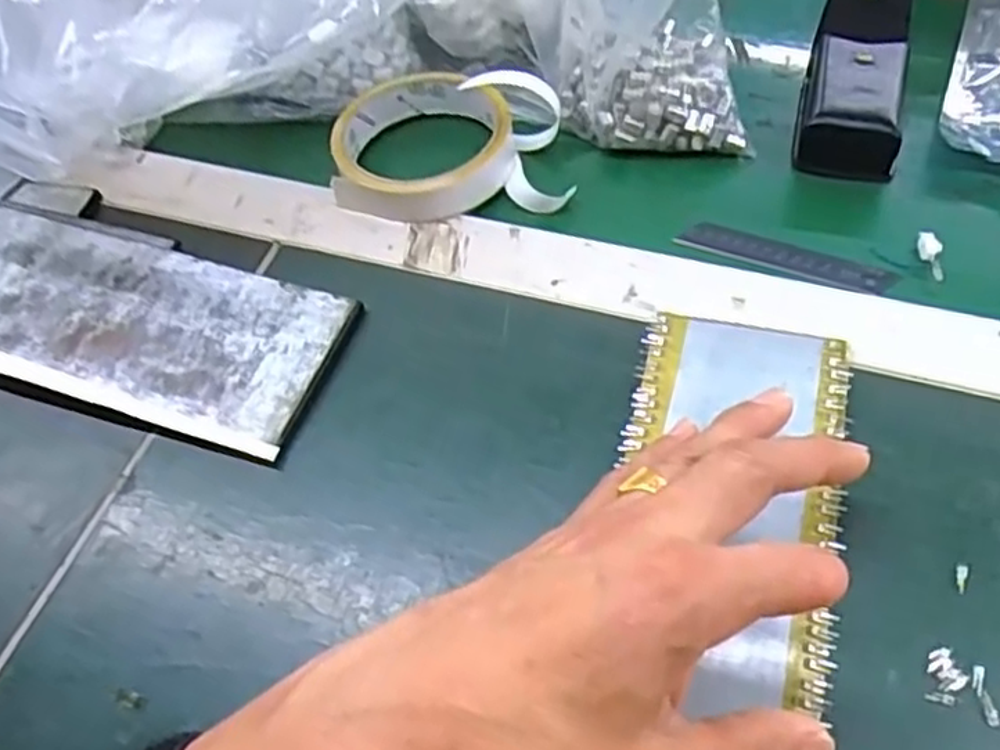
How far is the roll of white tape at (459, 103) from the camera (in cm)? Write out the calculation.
Opposite edges: (328, 144), (558, 127)
Physical size ≈ 11.6 cm
Apparent size = √((558 - 328)² + (144 - 127)²) = 231 px
Focal length ≈ 870 px
Distance from the camera = focal length × physical size / apparent size = 870 × 11.6 / 231 = 43.7 cm
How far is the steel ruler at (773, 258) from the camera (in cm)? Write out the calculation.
Opposite edges: (685, 231), (890, 287)
Physical size ≈ 10.1 cm
Apparent size = √((890 - 685)² + (287 - 231)²) = 213 px
Distance from the camera = focal length × physical size / apparent size = 870 × 10.1 / 213 = 41.3 cm
